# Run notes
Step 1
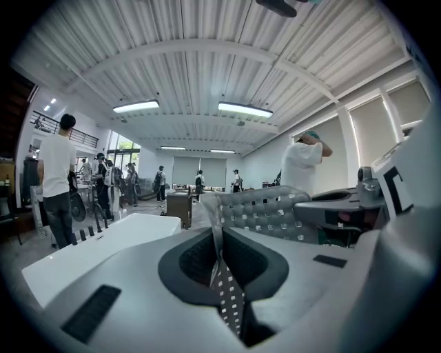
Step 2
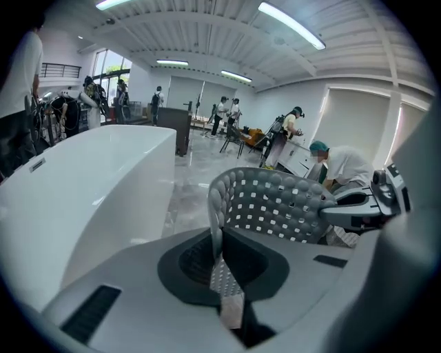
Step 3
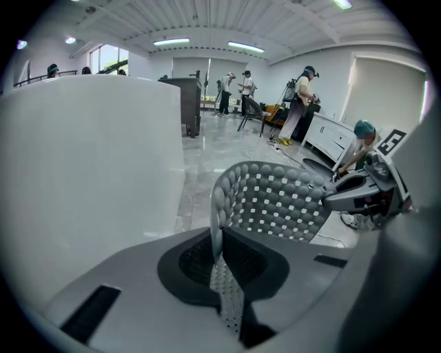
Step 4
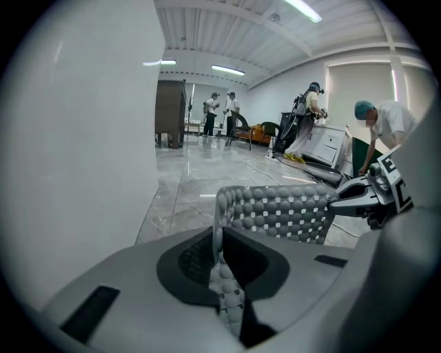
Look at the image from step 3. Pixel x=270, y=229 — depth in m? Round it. 0.2 m
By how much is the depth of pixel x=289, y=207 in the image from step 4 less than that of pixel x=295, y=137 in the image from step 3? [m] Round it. 2.0 m
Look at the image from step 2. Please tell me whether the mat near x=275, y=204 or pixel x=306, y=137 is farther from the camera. pixel x=306, y=137
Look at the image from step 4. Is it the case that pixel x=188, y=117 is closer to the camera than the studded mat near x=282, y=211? no
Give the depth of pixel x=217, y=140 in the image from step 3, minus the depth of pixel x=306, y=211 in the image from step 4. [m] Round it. 1.2 m
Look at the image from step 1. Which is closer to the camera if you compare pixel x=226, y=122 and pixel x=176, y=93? pixel x=176, y=93
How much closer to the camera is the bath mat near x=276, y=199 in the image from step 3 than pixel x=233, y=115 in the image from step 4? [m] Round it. 1.5 m
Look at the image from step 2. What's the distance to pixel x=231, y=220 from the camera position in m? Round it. 0.2 m
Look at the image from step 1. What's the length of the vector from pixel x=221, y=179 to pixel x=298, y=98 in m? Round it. 4.1 m
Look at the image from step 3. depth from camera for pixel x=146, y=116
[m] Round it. 0.2 m
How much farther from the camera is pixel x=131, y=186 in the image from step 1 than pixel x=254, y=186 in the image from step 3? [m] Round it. 3.1 m
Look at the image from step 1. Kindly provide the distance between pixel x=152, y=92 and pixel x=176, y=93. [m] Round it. 0.5 m
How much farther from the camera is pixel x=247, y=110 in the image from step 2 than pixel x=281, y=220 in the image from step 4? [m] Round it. 4.4 m
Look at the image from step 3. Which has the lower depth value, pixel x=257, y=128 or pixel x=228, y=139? pixel x=228, y=139
